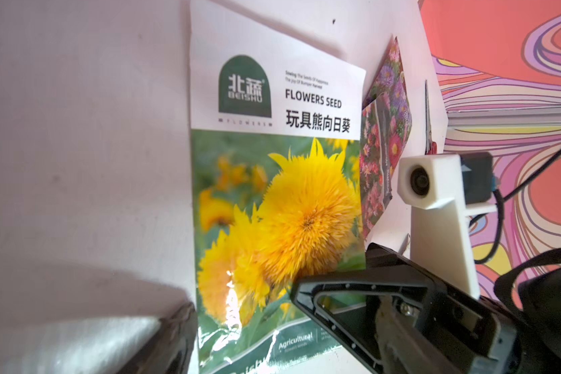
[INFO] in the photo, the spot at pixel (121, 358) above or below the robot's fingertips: below
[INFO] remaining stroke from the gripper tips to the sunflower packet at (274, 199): 0.043 metres
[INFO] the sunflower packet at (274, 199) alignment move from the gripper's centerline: 0.005 metres left, 0.028 metres up
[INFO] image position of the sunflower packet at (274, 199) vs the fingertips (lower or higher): higher
